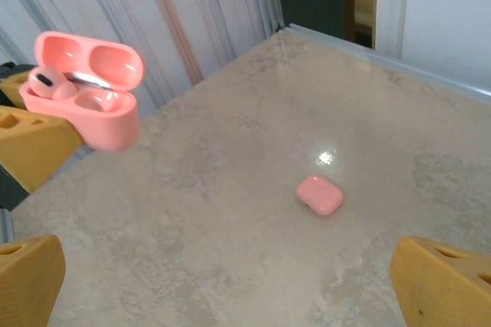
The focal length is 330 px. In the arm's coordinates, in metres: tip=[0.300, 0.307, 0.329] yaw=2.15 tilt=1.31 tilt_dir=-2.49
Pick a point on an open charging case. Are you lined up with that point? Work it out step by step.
Open charging case: at (85, 115)
Going straight down, the gripper lands: below the image
Gap right in the image ≈ -0.065 m
Gap up in the image ≈ 0.070 m
Image right, in the arm's axes = (cos(yaw), sin(yaw)) = (cos(2.15), sin(2.15)) = (-0.547, 0.837)
Image up, in the arm's axes = (-sin(yaw), cos(yaw)) = (-0.837, -0.547)
Move = gap right × image right + gap up × image up = -0.065 × (-0.547, 0.837) + 0.070 × (-0.837, -0.547) = (-0.023, -0.093) m
Goal = tip + move = (0.300, 0.307) + (-0.023, -0.093) = (0.277, 0.214) m
Distance to move = √((-0.023)² + (-0.093)²) = 0.096 m
Lined up (within 0.02 m)? 0.096 ≥ 0.02, so no
